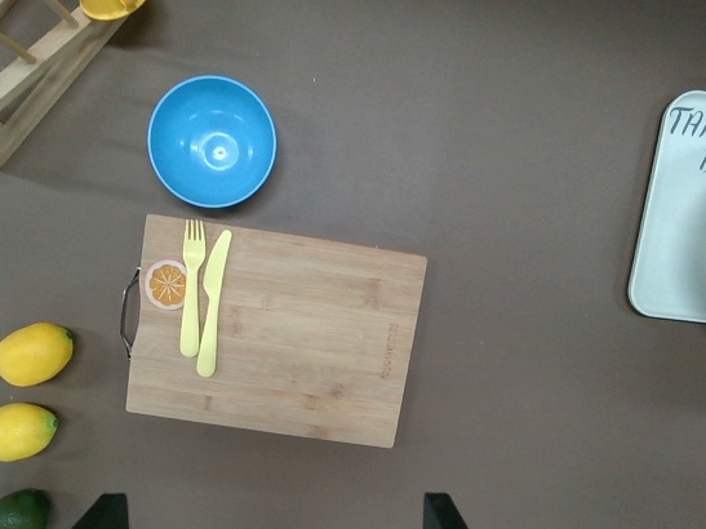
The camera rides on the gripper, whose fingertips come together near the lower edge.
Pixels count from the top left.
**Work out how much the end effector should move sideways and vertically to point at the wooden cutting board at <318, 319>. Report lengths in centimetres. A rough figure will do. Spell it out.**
two centimetres right, two centimetres up

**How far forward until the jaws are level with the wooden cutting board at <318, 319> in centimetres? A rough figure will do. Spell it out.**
forty-three centimetres

